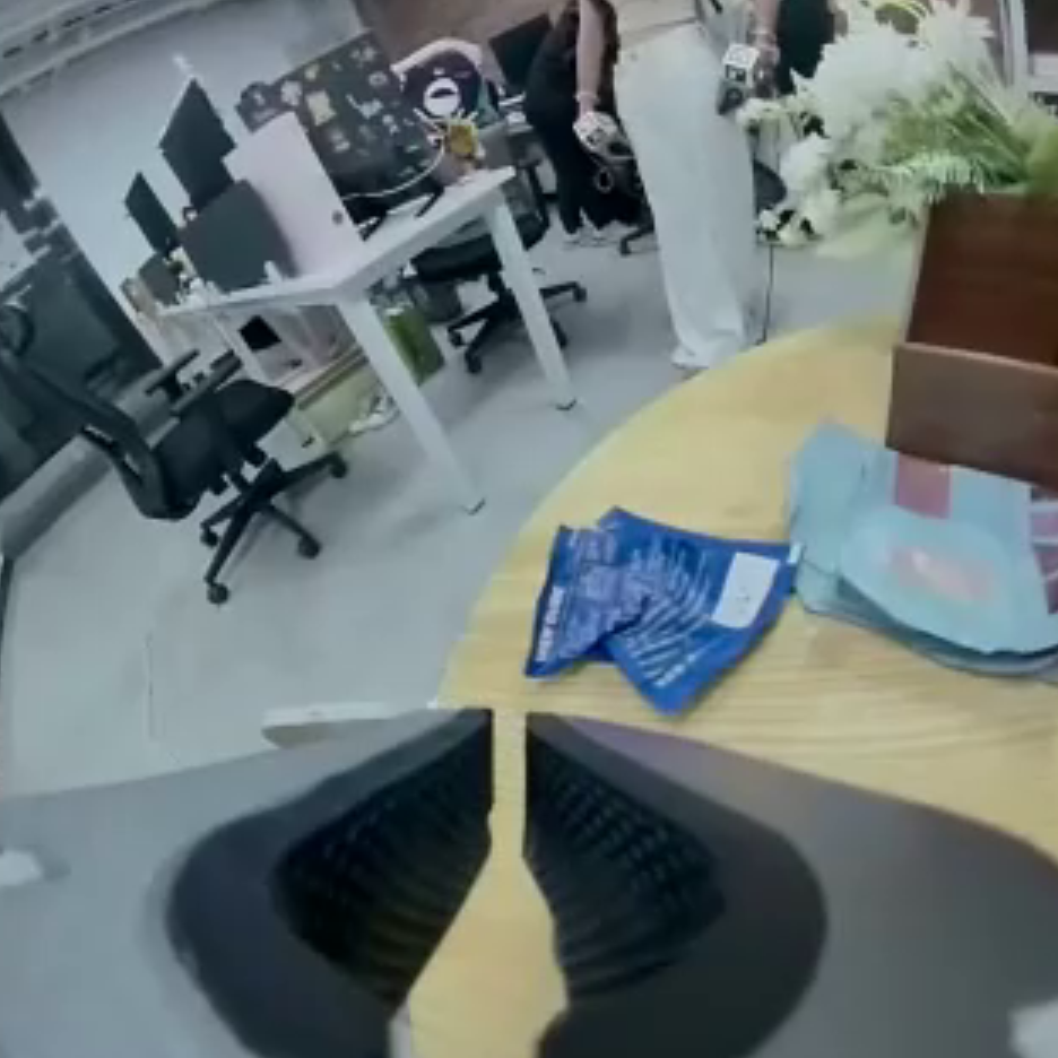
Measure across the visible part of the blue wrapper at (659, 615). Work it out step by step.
True size: about 10.5 cm
Edge pixels: (539, 590), (762, 637)
Apparent size = sqrt((762 - 539)^2 + (637 - 590)^2) = 228 px
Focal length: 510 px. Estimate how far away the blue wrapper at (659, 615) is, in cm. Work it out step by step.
Distance = focal length * true size / apparent size = 510 * 10.5 / 228 = 23.5 cm
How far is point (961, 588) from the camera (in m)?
0.163
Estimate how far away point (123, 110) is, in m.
2.839
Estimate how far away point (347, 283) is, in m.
1.020
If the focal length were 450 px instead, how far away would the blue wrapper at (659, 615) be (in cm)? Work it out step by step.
Distance = focal length * true size / apparent size = 450 * 10.5 / 228 = 20.7 cm
